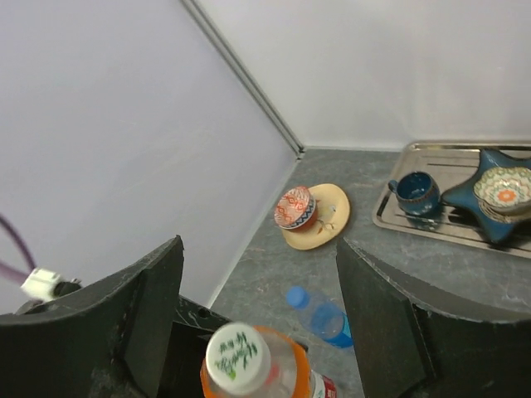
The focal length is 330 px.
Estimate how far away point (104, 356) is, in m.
0.075
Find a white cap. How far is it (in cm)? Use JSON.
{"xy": [238, 356], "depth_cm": 15.2}
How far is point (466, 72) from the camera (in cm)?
60.7
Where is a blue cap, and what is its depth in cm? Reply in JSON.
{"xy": [297, 298], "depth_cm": 49.6}
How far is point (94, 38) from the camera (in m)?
0.690
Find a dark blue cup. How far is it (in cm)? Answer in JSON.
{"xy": [417, 192], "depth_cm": 70.6}
